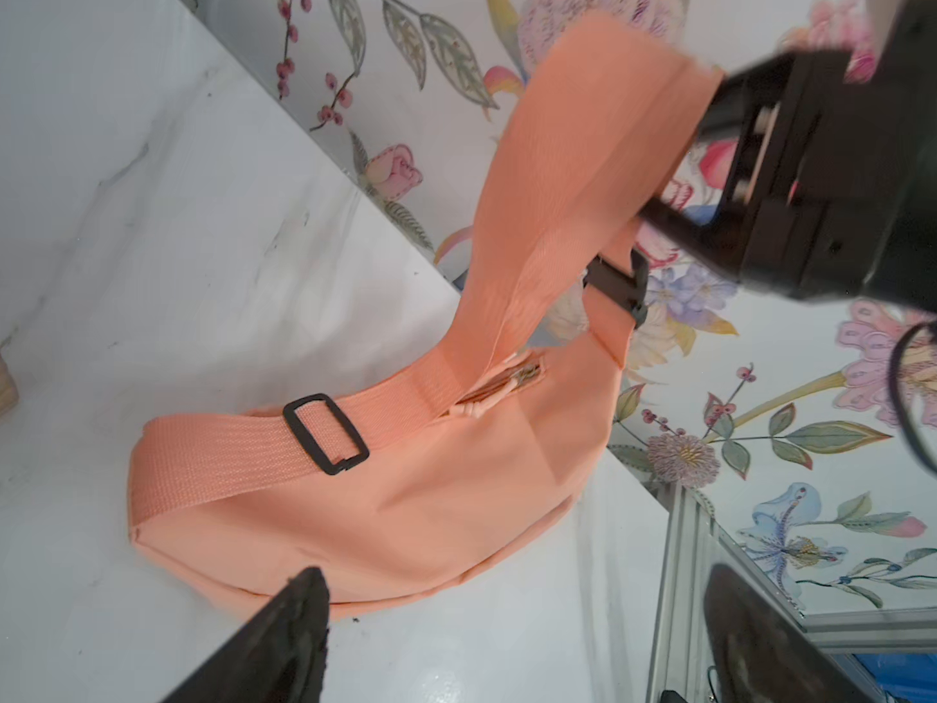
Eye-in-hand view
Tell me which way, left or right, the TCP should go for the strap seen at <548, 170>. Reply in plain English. The strap seen at <548, 170>? right.
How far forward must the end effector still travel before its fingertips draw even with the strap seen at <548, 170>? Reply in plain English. It's 11.3cm.
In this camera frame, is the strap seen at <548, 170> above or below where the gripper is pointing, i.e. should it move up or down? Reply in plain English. It has to go up to point at the strap seen at <548, 170>.
